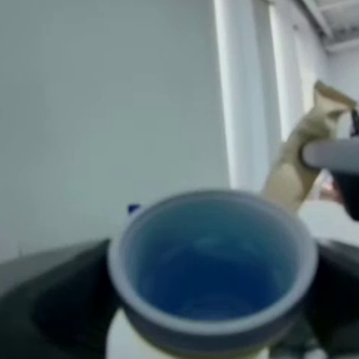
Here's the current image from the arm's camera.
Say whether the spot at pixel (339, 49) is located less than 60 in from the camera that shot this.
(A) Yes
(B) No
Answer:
(B)
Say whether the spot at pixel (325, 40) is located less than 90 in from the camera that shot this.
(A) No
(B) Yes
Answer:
(A)
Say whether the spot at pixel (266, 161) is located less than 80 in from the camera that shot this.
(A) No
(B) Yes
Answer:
(B)
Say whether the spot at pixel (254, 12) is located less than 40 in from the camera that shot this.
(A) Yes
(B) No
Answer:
(B)
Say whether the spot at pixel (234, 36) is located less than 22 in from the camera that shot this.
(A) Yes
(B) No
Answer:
(B)
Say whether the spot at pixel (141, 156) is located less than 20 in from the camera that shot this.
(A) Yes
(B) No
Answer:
(B)
